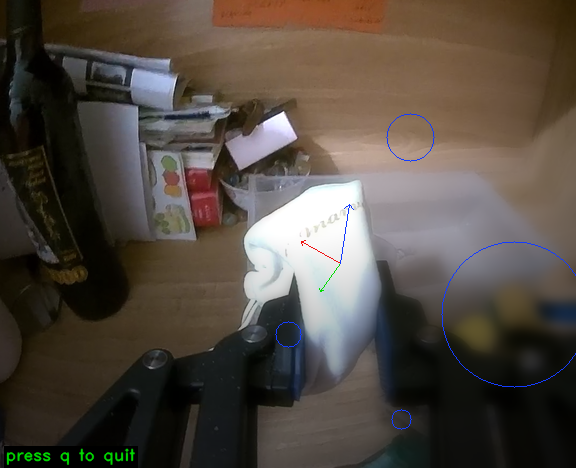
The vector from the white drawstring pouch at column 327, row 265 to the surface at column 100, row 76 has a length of 10.0 inches.
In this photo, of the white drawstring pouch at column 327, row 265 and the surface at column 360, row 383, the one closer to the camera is the white drawstring pouch at column 327, row 265.
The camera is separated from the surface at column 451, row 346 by 2.8 inches.
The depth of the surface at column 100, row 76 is 8.8 inches.
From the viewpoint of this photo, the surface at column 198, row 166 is 12.3 inches away.
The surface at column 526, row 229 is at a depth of 11.5 inches.
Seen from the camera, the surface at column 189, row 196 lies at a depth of 13.1 inches.
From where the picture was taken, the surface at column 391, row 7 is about 12.4 inches away.
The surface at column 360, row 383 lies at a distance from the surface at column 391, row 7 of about 15.9 inches.
